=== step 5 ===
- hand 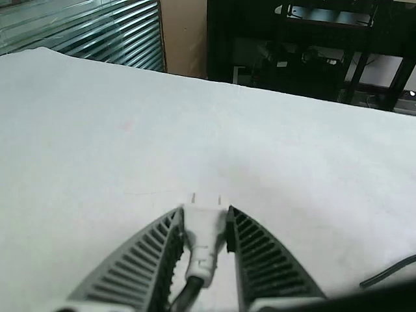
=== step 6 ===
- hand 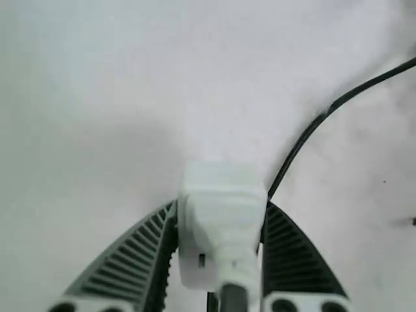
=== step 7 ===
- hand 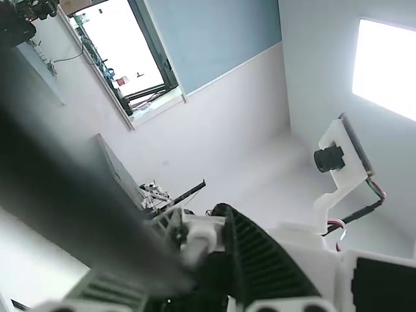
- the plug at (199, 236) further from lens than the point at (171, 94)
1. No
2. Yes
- 1. No
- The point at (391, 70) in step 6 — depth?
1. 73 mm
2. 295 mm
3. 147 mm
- 3. 147 mm
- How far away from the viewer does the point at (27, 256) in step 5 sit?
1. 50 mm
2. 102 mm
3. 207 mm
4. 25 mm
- 3. 207 mm
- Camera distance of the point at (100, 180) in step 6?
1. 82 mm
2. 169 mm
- 2. 169 mm
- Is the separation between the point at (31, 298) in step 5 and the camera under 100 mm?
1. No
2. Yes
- 1. No
